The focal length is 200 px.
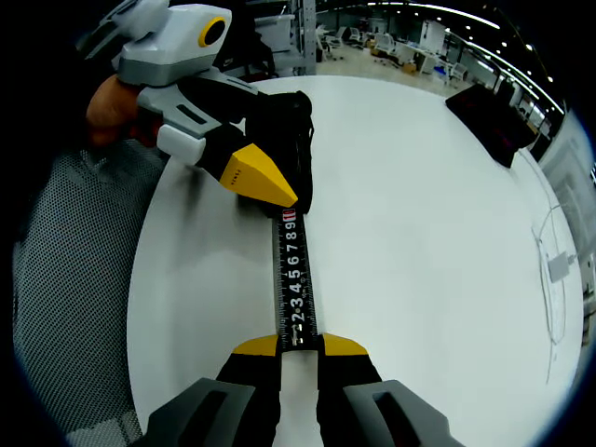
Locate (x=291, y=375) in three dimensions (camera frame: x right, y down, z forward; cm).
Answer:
(-0.5, 9.7, 11.3)

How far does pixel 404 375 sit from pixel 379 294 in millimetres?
71

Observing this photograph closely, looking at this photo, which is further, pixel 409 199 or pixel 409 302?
pixel 409 199

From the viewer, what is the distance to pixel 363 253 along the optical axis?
5.89 inches

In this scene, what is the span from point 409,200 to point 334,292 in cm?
11.5

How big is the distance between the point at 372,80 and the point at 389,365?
20.25 inches

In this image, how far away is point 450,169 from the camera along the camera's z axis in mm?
187

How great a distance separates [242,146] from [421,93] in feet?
1.504

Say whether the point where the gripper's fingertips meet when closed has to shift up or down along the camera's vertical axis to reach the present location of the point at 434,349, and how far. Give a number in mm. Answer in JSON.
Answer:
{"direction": "down", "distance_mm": 29}

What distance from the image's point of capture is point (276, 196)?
0.408 ft

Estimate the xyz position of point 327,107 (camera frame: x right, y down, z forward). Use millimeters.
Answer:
(42, -192, 247)

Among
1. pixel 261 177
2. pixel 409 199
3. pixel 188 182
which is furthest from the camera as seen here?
pixel 188 182

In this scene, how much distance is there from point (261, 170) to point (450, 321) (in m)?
0.187

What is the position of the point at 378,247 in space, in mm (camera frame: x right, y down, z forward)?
(64, 9, 151)

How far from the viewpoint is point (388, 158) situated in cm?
19.3

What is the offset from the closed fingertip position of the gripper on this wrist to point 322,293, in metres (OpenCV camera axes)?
(0.013, -0.020, 0.013)

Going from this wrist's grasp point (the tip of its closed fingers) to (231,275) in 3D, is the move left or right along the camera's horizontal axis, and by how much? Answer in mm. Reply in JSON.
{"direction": "left", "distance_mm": 58}

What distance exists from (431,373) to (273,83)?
55.3 centimetres

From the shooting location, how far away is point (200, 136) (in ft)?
0.317

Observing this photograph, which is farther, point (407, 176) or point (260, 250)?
point (407, 176)

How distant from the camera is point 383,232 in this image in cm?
15.7

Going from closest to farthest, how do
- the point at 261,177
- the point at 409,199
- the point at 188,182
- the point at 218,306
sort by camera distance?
the point at 261,177 → the point at 218,306 → the point at 409,199 → the point at 188,182

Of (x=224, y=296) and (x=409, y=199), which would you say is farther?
(x=409, y=199)

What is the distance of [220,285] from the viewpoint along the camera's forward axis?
14.4 centimetres

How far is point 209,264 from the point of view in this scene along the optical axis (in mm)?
152

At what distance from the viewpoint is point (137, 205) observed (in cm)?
19.1

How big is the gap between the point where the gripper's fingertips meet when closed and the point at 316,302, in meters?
0.020
